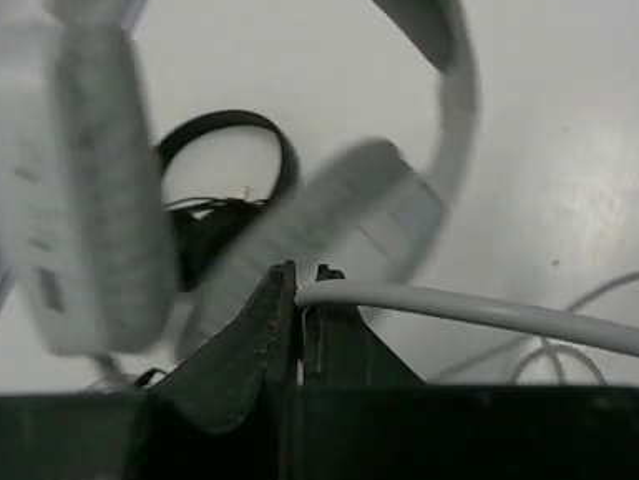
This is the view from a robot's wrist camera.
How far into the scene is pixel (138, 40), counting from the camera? about 685 millimeters
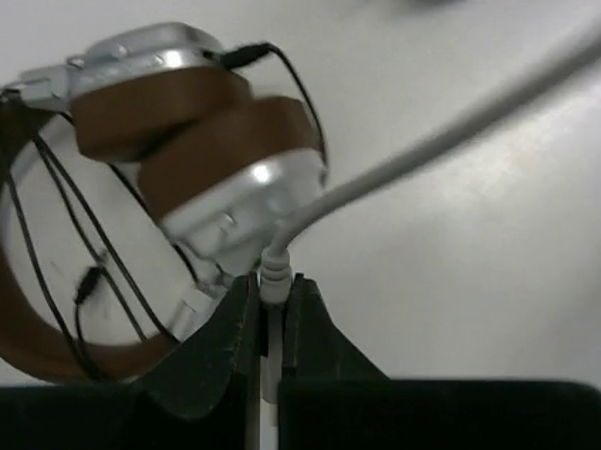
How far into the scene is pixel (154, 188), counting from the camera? about 217 millimeters
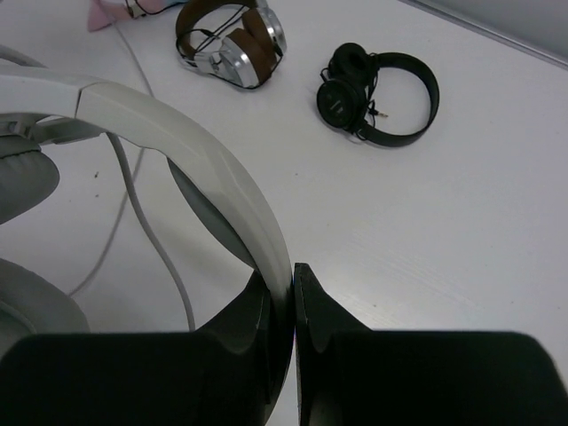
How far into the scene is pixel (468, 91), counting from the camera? about 520 millimeters
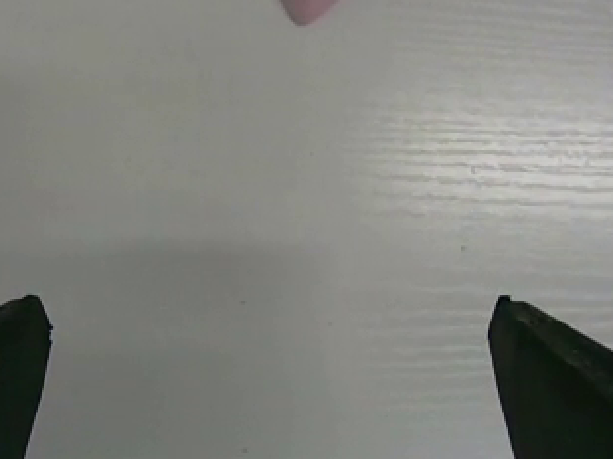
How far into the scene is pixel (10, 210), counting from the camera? about 238 millimeters
